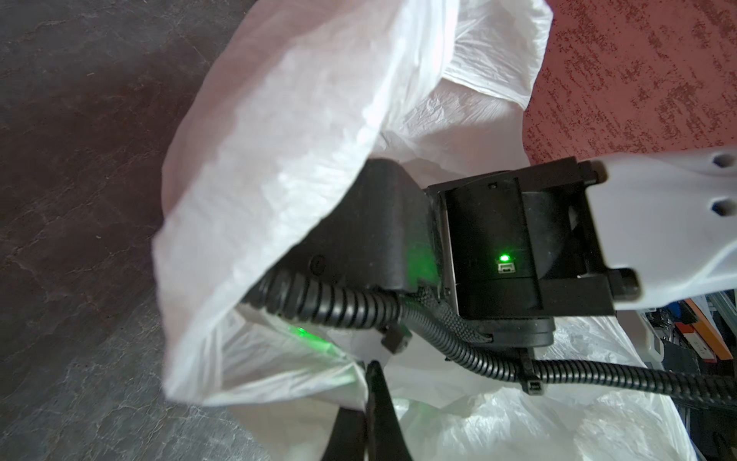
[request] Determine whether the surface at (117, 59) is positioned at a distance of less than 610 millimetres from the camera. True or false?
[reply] true
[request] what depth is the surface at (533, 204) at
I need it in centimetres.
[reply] 11.9
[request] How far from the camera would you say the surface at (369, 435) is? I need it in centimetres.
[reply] 6.2
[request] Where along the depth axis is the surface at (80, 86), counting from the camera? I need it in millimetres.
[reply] 256
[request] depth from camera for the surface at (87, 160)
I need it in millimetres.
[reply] 244
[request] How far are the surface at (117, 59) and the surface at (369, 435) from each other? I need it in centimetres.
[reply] 40.4
